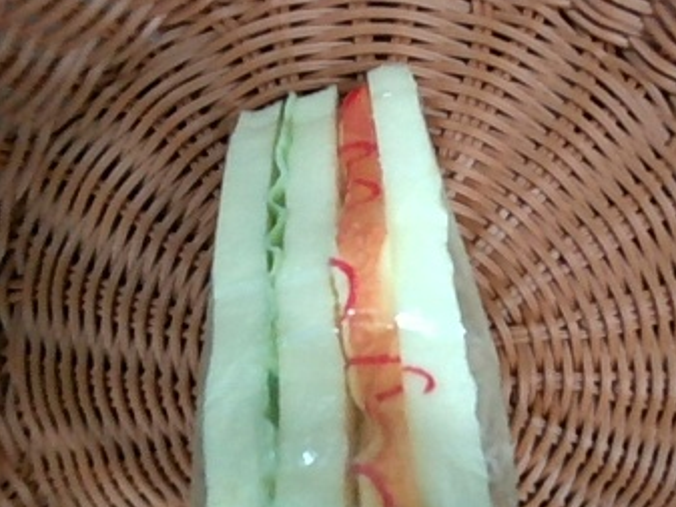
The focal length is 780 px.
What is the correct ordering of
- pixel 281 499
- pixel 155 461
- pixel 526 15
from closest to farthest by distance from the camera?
pixel 281 499, pixel 526 15, pixel 155 461

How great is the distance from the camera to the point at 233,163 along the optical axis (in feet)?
0.603

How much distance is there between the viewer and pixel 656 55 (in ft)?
0.642

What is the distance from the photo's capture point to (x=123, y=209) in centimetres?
22.2

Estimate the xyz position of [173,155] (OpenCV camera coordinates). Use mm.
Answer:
(-44, -27, 218)

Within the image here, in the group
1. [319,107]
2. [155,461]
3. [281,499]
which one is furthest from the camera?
[155,461]

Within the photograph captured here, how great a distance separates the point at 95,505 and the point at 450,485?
0.145 m

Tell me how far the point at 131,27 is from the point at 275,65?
37 millimetres

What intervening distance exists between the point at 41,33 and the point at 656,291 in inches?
6.80

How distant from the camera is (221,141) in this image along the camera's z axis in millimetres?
215

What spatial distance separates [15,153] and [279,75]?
74mm

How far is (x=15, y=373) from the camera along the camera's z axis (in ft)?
0.763

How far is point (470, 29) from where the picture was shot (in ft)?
0.675

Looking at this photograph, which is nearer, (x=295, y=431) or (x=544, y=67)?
(x=295, y=431)

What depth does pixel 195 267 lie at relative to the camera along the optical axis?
22.5cm

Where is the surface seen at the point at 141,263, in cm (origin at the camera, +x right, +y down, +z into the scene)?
(-5.4, 0.3, 22.4)

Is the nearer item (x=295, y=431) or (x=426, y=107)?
(x=295, y=431)

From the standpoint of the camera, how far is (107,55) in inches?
8.34

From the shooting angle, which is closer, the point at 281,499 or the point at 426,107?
the point at 281,499

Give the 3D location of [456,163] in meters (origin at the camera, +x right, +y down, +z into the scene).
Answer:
(0.032, -0.024, 0.209)

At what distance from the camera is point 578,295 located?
0.210 metres

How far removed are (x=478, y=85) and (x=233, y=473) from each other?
0.122m

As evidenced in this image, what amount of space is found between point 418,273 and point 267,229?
3.5 cm
